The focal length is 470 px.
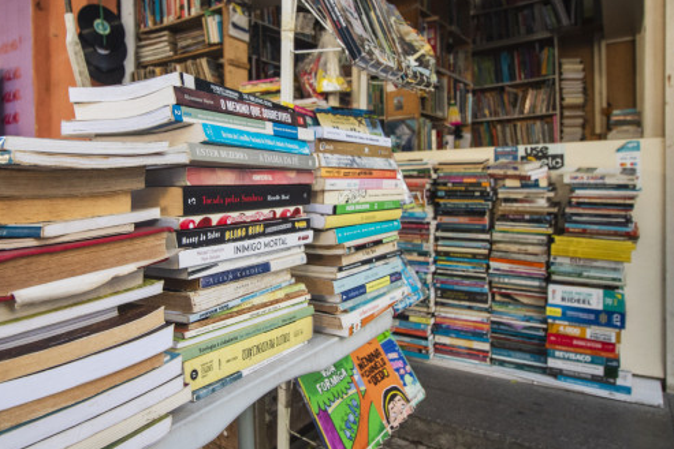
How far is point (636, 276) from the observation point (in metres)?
2.34

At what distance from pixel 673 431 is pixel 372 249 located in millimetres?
1574

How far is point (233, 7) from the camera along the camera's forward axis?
9.77ft

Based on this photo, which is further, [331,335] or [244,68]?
[244,68]

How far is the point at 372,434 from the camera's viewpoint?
1205 millimetres

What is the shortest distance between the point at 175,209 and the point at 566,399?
214 cm

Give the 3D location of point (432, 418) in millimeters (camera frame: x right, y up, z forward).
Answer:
(380, -792, 2051)

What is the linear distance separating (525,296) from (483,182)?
0.59m

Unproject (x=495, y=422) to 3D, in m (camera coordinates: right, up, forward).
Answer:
(0.62, -0.79, 2.02)

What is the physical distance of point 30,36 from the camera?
3.21 metres

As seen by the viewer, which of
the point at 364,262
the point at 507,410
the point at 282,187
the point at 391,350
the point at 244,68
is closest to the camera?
the point at 282,187

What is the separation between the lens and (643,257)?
2324 mm

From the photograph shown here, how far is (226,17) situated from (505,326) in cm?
247

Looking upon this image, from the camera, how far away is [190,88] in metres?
0.74

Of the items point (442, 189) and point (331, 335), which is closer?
point (331, 335)

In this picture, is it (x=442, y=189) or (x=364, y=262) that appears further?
(x=442, y=189)

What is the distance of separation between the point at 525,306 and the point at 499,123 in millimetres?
3489

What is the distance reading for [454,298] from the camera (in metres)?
2.56

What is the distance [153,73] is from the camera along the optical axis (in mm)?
3384

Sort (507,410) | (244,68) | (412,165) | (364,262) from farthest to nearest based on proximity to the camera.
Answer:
(244,68) > (412,165) > (507,410) > (364,262)

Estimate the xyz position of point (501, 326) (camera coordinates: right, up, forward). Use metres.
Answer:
(0.80, -0.50, 2.49)

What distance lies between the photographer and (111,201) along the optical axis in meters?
0.62

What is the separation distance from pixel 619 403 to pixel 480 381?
21.9 inches
